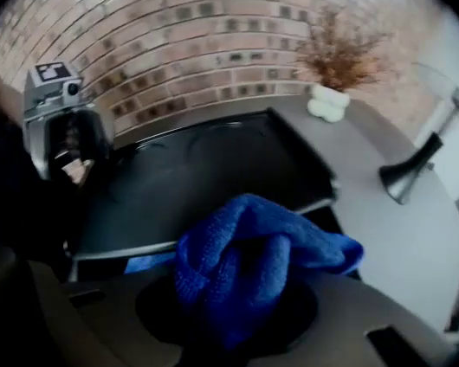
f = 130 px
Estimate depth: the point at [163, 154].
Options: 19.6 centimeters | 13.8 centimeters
13.8 centimeters
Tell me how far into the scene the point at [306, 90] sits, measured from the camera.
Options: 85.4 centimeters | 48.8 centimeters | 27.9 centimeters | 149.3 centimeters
48.8 centimeters
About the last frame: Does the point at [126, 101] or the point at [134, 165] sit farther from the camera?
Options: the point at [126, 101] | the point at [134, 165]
the point at [126, 101]
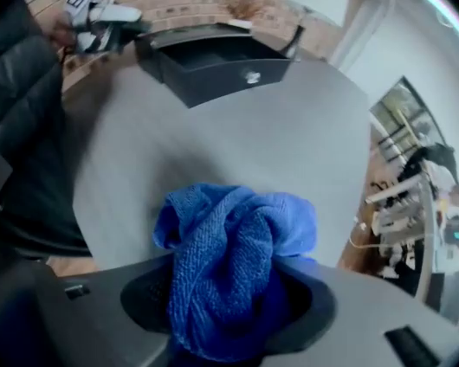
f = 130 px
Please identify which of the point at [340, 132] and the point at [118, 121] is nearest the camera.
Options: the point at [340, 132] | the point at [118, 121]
the point at [118, 121]
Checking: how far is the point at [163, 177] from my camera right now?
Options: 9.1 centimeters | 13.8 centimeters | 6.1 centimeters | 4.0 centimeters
13.8 centimeters
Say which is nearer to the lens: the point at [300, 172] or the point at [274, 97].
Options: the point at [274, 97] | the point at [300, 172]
the point at [300, 172]
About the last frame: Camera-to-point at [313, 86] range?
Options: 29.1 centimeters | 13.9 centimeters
29.1 centimeters
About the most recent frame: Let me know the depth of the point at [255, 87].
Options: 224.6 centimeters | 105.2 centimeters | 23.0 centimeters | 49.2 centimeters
23.0 centimeters
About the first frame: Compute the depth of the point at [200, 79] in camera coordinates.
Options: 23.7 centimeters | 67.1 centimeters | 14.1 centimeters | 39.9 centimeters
39.9 centimeters
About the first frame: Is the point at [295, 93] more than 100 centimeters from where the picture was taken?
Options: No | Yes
No
